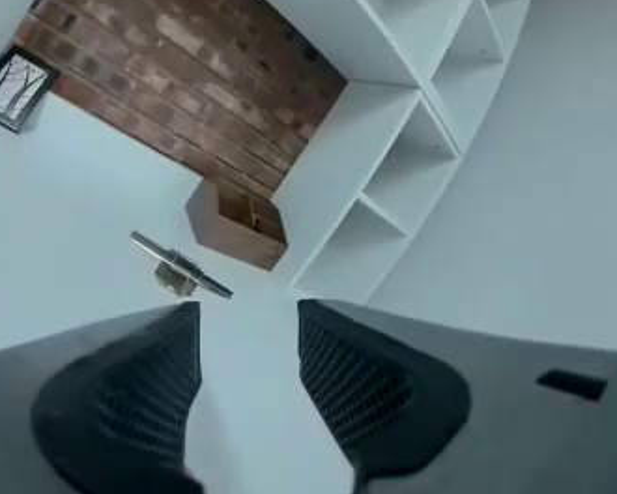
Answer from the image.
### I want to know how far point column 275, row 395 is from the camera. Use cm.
34.0 cm

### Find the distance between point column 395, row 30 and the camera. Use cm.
57.2 cm

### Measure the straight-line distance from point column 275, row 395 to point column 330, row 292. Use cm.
53.2 cm

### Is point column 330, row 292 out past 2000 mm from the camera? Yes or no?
No

